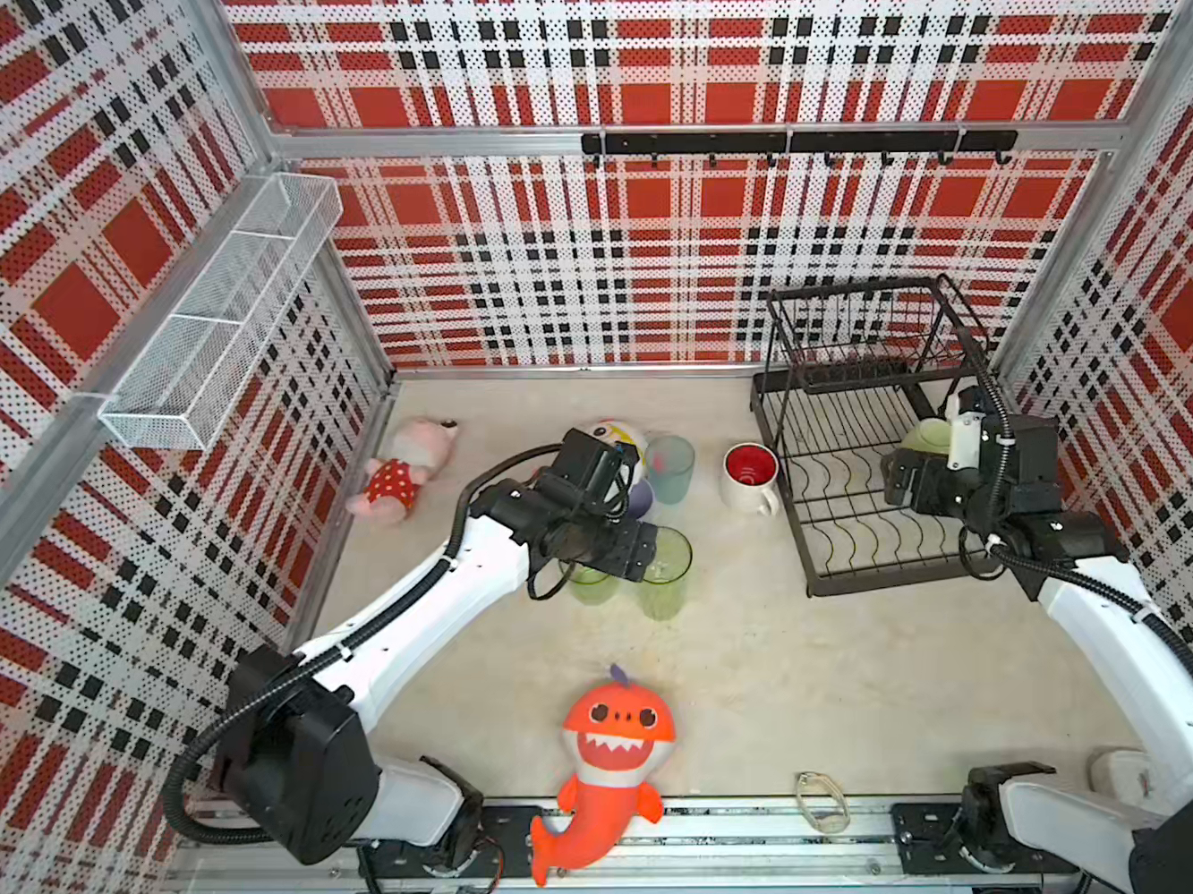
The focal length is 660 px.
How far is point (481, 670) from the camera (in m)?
0.887
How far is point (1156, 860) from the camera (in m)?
0.432
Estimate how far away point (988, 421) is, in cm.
63.4
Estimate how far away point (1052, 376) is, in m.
1.139
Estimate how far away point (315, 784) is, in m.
0.402
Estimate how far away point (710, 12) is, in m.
0.802
